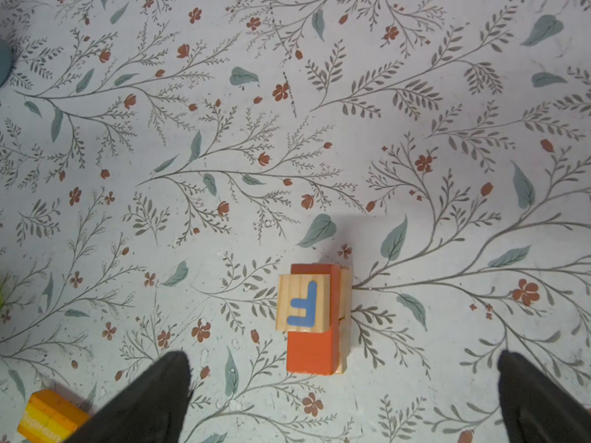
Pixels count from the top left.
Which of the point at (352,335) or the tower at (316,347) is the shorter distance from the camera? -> tower at (316,347)
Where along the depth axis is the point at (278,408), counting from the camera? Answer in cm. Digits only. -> 25.2
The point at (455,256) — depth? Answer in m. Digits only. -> 0.215
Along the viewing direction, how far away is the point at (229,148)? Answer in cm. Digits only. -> 30.2
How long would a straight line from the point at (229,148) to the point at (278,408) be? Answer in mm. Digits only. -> 202
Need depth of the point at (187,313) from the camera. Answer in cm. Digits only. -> 29.3
